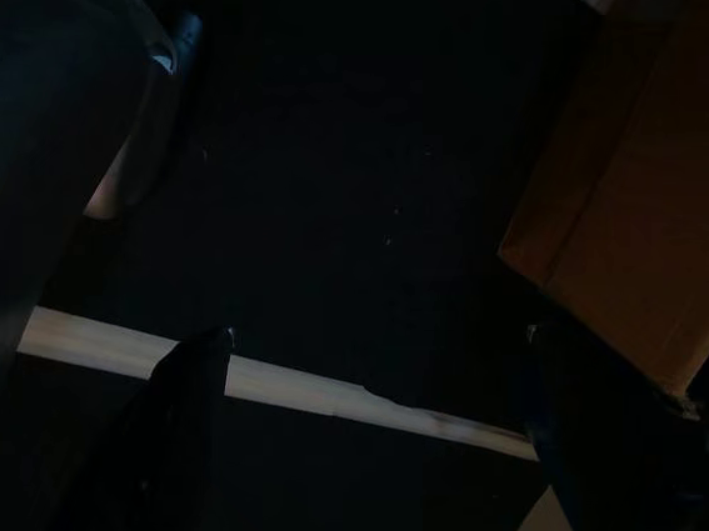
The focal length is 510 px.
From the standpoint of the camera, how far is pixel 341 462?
17.55 inches

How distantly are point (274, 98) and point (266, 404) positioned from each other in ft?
0.777

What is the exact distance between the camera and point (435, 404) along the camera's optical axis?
1.444ft

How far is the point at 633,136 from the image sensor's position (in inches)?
11.06

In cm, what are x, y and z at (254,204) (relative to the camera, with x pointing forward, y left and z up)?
(34.6, 6.9, 4.2)

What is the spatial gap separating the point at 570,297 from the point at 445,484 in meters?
0.259

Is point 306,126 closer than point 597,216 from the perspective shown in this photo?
No

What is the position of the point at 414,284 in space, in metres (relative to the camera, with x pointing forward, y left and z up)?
(0.392, -0.046, -0.015)

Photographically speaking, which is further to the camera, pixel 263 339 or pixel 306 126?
pixel 263 339

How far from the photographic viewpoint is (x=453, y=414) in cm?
44.8

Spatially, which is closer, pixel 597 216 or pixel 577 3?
pixel 597 216

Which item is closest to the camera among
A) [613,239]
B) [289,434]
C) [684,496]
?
[684,496]

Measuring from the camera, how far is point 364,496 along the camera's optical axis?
466mm

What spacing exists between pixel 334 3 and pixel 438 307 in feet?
0.754

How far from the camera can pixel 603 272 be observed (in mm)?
283

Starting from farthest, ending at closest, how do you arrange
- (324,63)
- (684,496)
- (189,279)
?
(189,279) → (324,63) → (684,496)

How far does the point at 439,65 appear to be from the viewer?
0.336 meters

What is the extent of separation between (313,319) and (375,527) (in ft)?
0.783

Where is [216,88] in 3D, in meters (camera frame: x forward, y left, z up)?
(0.315, 0.086, 0.111)

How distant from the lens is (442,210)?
37.5 cm

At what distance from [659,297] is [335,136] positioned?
0.211m

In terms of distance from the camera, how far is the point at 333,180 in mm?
350

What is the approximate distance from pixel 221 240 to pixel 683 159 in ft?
0.898
